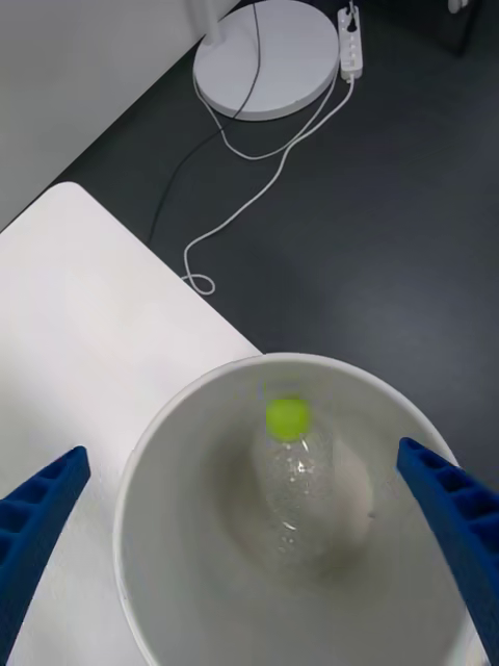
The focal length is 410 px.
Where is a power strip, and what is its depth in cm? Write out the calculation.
Location: (350, 42)
Edge pixels: (339, 42), (361, 41)
Apparent span = √((361 − 339)² + (42 − 41)²) = 22 px
Real span ≈ 7.9 cm
Distance = focal length × real span / apparent span = 410 × 7.9 / 22 = 147.2 cm
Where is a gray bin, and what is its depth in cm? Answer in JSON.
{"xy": [177, 541], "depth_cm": 30.6}
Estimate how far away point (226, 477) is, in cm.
40.8
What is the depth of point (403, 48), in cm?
152.3
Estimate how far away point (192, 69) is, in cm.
164.6
